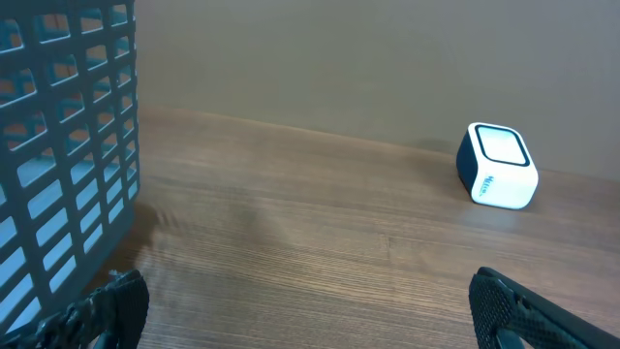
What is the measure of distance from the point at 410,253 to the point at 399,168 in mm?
206

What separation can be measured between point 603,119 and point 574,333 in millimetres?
684

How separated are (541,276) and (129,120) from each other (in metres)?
0.47

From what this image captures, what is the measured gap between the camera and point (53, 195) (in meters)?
0.20

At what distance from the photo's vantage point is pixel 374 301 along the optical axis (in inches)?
11.81

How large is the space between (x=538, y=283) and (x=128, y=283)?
1.353 feet

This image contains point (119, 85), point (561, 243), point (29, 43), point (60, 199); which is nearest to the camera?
point (29, 43)

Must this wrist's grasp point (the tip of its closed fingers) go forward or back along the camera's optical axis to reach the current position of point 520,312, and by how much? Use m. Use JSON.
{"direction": "back", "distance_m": 0.022}

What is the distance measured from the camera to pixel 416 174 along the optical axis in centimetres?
52.7

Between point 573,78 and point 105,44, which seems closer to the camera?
point 105,44

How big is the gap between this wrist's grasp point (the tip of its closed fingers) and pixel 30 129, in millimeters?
187

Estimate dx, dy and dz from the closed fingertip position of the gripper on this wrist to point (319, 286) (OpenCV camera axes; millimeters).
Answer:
(8, 75, 212)

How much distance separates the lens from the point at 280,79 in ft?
1.92

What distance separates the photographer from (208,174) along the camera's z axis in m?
0.45

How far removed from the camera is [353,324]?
0.908 ft

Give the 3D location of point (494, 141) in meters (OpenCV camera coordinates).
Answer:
(0.286, -0.054, 0.488)

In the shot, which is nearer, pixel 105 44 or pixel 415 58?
pixel 105 44

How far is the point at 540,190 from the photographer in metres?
0.54

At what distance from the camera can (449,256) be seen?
368 millimetres

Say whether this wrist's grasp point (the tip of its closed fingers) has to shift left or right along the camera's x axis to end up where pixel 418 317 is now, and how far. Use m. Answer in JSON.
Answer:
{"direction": "right", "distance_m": 0.100}

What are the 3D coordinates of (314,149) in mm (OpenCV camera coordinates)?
(5, -45, 557)

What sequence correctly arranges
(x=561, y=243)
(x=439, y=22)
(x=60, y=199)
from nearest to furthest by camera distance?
(x=60, y=199)
(x=561, y=243)
(x=439, y=22)

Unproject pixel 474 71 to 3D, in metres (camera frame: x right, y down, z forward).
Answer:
(0.280, -0.179, 0.537)

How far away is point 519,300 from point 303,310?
23.4 centimetres

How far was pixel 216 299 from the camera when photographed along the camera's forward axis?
281 millimetres

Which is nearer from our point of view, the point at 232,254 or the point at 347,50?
the point at 232,254

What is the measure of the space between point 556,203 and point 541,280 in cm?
22.1
